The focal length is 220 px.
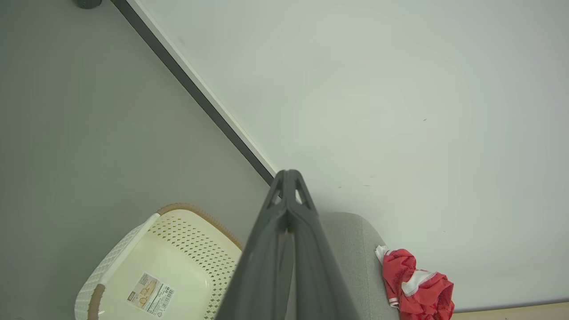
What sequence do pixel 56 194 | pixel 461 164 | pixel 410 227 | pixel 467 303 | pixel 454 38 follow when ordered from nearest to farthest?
pixel 56 194 < pixel 454 38 < pixel 461 164 < pixel 410 227 < pixel 467 303

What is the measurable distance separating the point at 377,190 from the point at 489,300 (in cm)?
114.8

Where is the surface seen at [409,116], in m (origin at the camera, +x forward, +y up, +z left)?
(0.615, 0.150, -0.353)

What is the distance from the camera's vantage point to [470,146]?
0.64 metres

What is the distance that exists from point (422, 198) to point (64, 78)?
3.504 ft

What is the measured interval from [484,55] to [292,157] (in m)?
0.58

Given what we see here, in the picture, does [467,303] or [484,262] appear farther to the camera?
[467,303]

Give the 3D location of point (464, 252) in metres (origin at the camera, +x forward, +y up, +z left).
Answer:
(0.939, -0.382, -0.801)

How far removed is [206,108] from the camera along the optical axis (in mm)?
686

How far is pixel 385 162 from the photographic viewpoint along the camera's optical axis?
720mm

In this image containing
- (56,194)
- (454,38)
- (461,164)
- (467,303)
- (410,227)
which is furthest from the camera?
(467,303)

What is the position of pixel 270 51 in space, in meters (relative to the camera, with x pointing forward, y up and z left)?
(0.565, 0.310, 0.045)

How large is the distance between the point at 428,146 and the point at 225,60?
657 mm

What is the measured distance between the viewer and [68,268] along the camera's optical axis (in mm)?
325

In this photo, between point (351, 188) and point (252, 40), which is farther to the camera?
point (351, 188)

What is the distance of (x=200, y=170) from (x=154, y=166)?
131 millimetres

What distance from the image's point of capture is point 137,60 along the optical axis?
21.74 inches

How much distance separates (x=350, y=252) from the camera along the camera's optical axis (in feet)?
2.04

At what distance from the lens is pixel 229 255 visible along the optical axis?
480mm

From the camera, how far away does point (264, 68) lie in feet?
1.95

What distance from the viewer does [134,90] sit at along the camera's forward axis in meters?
0.52

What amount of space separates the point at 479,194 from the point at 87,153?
1128 millimetres

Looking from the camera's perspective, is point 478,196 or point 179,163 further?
point 478,196
